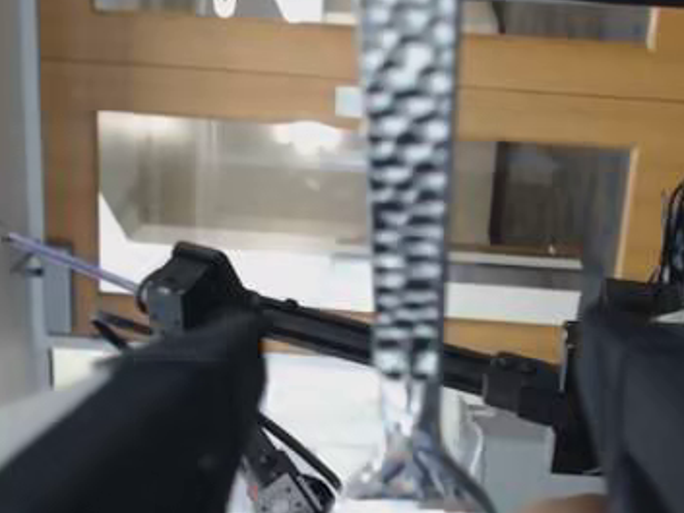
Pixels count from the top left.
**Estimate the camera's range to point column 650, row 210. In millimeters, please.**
roughly 3871 mm

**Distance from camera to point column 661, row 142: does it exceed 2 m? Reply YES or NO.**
YES

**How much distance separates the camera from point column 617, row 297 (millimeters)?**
roughly 785 mm

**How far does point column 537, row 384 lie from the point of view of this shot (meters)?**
roughly 0.739 m

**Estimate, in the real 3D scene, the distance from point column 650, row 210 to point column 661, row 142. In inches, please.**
roughly 8.5 in

